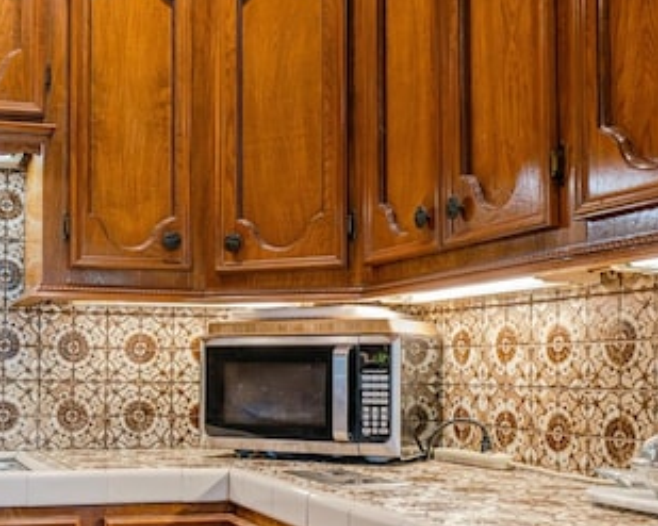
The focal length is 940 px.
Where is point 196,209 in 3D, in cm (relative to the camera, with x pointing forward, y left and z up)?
(228, 32, 13)

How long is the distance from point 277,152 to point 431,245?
1.68 feet

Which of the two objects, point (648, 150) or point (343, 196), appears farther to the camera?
point (343, 196)

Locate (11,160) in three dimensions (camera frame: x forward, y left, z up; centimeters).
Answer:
(237, 81, 26)

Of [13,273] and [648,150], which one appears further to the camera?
[13,273]

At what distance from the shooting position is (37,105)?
7.09 feet

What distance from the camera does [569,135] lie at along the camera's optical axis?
1.56 metres

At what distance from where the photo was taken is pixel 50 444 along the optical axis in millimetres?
2374

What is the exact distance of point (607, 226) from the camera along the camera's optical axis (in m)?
1.50

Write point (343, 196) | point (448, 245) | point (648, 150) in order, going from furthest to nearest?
point (343, 196), point (448, 245), point (648, 150)

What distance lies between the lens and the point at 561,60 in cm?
159

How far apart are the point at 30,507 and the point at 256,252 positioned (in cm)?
79

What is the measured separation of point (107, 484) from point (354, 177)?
87 cm

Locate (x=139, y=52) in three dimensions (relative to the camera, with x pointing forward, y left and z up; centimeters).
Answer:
(228, 46, 50)

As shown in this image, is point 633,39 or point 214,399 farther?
point 214,399

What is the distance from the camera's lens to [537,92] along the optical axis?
164cm

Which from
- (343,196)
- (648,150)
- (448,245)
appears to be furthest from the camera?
(343,196)

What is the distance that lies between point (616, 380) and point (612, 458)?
146 millimetres

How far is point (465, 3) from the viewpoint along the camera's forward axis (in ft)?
6.08

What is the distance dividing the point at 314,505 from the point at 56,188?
1.04 meters

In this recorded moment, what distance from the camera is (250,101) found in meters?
2.28

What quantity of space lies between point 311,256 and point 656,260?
86cm

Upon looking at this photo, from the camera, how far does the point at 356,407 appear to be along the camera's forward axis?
2.05 m
